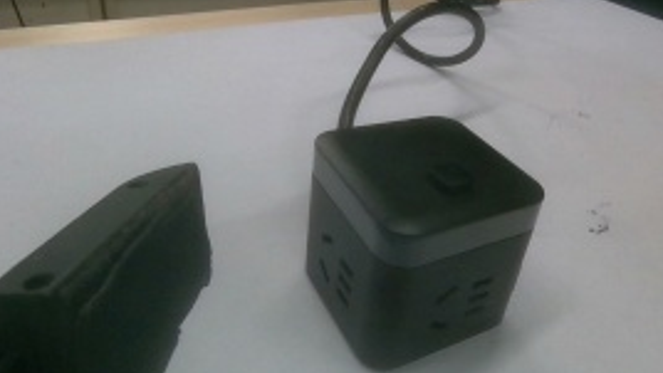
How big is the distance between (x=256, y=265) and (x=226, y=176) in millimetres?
62

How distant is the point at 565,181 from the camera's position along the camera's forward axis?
0.275 metres

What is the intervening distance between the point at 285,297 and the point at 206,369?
0.037 metres

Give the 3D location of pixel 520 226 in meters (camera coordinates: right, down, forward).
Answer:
(0.059, 0.012, 0.162)

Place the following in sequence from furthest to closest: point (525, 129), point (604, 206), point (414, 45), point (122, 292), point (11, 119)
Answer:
1. point (414, 45)
2. point (525, 129)
3. point (11, 119)
4. point (604, 206)
5. point (122, 292)

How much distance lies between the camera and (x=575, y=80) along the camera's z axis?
0.396m

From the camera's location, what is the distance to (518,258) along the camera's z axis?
0.171m

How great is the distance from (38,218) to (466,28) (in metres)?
0.379

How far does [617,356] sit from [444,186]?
94 millimetres

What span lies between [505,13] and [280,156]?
1.214 feet

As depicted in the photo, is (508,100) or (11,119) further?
(508,100)

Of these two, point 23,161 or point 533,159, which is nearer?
point 23,161

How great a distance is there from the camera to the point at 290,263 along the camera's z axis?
0.706ft

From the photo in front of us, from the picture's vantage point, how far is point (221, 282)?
205 mm

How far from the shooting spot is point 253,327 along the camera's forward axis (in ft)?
0.618

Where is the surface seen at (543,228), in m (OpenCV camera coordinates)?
(0.098, 0.020, 0.241)

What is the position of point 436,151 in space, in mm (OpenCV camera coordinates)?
(35, -12, 177)

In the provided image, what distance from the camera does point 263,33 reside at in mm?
416

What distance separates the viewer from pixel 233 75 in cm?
35.2

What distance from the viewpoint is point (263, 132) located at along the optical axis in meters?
0.297

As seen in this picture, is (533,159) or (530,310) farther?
(533,159)

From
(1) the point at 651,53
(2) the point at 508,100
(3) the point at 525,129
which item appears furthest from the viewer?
(1) the point at 651,53

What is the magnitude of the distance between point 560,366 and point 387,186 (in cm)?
8.9
